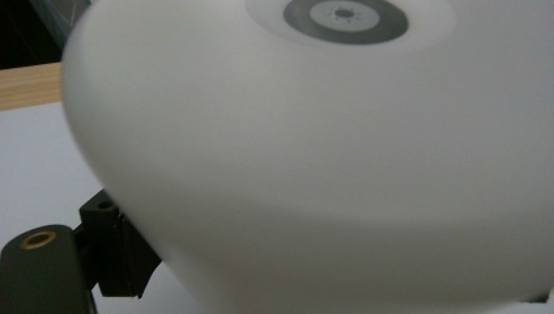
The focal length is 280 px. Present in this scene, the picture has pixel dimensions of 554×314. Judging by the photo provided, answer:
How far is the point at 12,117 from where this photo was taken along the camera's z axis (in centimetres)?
21.4

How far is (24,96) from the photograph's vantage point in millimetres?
250

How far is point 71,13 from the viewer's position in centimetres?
112.0

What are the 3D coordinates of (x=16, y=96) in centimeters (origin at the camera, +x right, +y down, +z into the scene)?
(-23.1, -5.4, 25.0)

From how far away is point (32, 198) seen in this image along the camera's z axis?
16.8 cm

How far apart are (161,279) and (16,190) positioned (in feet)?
0.382

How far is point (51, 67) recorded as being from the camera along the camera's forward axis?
28.5 centimetres

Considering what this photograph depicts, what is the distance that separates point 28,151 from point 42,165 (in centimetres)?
2.1

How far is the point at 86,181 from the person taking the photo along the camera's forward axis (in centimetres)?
17.6

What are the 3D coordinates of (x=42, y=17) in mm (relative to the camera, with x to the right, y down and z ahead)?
(-756, -449, 908)

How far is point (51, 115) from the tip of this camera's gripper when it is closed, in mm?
212

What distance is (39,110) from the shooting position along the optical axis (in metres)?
0.219

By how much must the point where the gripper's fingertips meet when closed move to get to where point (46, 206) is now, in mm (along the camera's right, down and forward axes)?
(-145, 21, 51)

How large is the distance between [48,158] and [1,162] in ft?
0.096

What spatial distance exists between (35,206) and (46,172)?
0.026 m

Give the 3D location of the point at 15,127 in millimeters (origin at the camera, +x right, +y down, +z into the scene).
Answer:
(-193, -22, 207)

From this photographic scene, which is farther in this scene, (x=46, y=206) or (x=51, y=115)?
(x=51, y=115)

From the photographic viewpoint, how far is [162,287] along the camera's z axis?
0.447ft

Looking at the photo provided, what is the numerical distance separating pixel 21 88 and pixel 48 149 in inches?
4.60

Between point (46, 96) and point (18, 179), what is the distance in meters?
0.108

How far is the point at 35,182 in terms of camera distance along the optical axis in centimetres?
17.6
